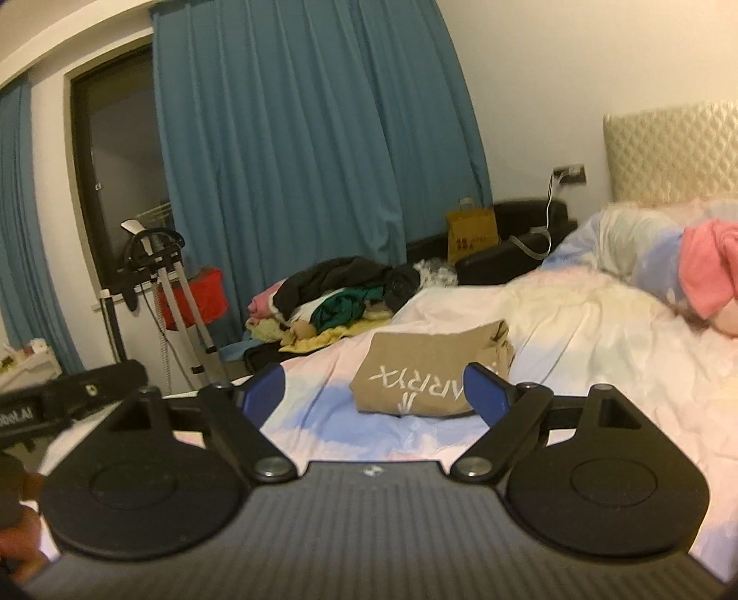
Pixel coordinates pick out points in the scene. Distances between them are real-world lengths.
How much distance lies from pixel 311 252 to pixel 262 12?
1.46 meters

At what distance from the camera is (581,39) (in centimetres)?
101.5

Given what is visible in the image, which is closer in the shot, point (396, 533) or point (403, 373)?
point (396, 533)

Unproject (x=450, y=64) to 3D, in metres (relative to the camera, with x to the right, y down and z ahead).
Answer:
(0.488, -1.447, 1.828)

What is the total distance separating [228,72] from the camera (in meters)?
1.42

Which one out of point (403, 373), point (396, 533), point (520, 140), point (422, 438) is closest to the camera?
point (396, 533)

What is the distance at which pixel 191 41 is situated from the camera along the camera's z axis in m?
1.29

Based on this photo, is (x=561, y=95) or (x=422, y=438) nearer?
(x=422, y=438)

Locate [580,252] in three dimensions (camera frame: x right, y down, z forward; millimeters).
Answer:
(660, -116, 954)

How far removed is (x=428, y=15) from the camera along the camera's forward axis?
5.608 feet

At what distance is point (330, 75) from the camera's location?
1.60m

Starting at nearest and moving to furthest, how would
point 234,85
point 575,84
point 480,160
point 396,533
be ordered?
point 396,533, point 575,84, point 234,85, point 480,160

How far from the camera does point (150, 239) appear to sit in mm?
1122

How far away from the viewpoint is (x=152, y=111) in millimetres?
1508

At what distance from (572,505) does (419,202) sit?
6.456 ft

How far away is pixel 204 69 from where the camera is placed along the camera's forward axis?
1365 millimetres

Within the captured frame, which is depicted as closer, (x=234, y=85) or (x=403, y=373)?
(x=403, y=373)

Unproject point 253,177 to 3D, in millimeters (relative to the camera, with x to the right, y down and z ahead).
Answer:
(-613, -563, 1592)

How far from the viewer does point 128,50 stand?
1.25m

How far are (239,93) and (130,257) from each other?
42.61 inches

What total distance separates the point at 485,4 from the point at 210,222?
1.95 m

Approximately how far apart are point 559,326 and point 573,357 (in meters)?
0.10

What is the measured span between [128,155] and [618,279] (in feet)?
7.73
